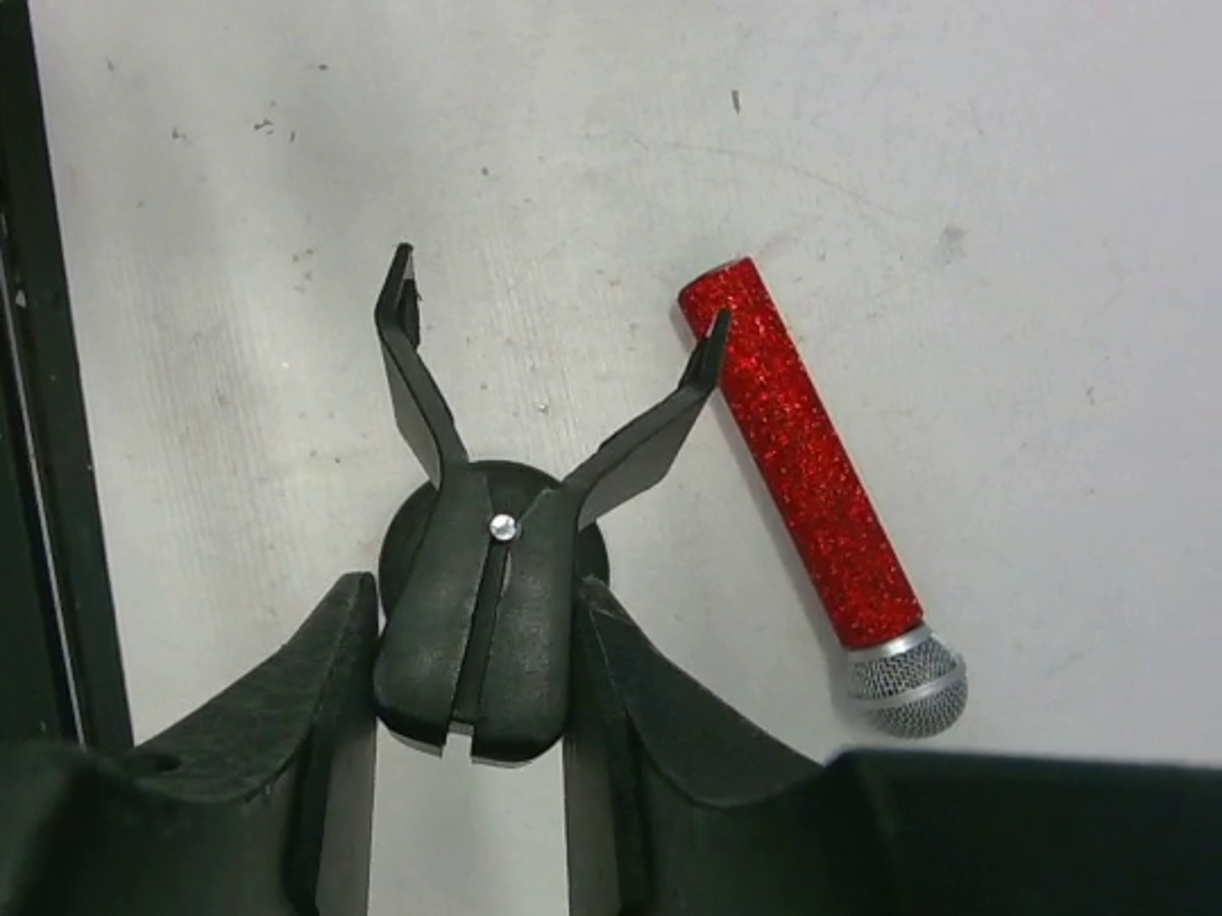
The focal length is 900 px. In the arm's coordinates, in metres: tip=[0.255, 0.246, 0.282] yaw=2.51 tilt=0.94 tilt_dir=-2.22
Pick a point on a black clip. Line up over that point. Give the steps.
Black clip: at (479, 615)
Where the gripper would land: (474, 599)
Offset right in the picture ~ 0.001 m
Offset up in the picture ~ -0.002 m
Picture right, in the arm's axes = (cos(yaw), sin(yaw)) = (cos(2.51), sin(2.51)) = (-0.807, 0.590)
Picture up, in the arm's axes = (-sin(yaw), cos(yaw)) = (-0.590, -0.807)
Move = offset right * picture right + offset up * picture up = 0.001 * (-0.807, 0.590) + (-0.002) * (-0.590, -0.807) = (0.000, 0.002) m
Target = tip + move = (0.255, 0.246) + (0.000, 0.002) = (0.255, 0.248) m
Length of the move = sqrt(0.000**2 + 0.002**2) = 0.002 m
Lined up already (within 0.02 m)? 0.002 < 0.02, so yes
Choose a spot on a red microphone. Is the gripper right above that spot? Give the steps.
Red microphone: at (810, 486)
Where the gripper would land: (474, 599)
Offset right in the picture ~ 0.153 m
Offset up in the picture ~ 0.036 m
Picture right, in the arm's axes = (cos(yaw), sin(yaw)) = (cos(2.51), sin(2.51)) = (-0.807, 0.590)
Picture up, in the arm's axes = (-sin(yaw), cos(yaw)) = (-0.590, -0.807)
Move = offset right * picture right + offset up * picture up = 0.153 * (-0.807, 0.590) + 0.036 * (-0.590, -0.807) = (-0.145, 0.061) m
Target = tip + move = (0.255, 0.246) + (-0.145, 0.061) = (0.110, 0.307) m
Length of the move = sqrt((-0.145)**2 + 0.061**2) = 0.157 m
Lined up (within 0.02 m)? 0.157 >= 0.02, so no
